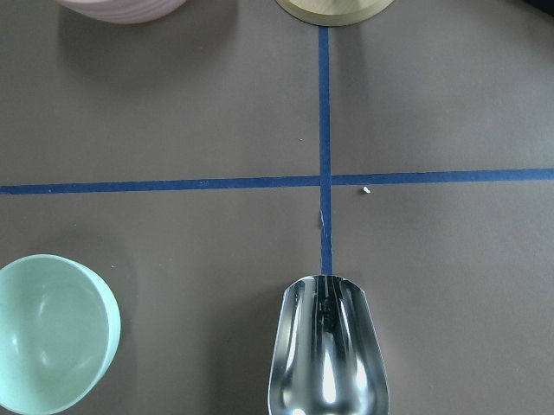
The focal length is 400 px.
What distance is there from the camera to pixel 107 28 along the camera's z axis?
43.6cm

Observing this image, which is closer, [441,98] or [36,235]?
[441,98]

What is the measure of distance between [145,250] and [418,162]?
0.278 metres

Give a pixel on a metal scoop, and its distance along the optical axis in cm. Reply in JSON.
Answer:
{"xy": [325, 355], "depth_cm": 33.8}

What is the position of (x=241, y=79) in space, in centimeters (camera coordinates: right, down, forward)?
(-3.7, -13.0, 40.8)

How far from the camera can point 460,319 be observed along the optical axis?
353 mm

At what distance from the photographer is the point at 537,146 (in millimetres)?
362

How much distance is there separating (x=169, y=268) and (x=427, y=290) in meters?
0.244

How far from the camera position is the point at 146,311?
1.285ft

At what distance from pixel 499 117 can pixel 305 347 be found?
273mm

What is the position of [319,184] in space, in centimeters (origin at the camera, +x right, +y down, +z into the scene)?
(4.0, -2.1, 38.4)

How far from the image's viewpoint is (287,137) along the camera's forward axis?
0.394 meters

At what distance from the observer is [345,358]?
33.5 cm

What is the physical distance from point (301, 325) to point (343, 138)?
17.8cm

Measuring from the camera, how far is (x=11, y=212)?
42.4 cm

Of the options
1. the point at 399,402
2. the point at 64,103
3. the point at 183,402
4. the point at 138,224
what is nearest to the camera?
the point at 399,402

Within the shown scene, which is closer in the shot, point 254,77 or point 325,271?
point 325,271

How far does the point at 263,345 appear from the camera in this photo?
1.222 ft
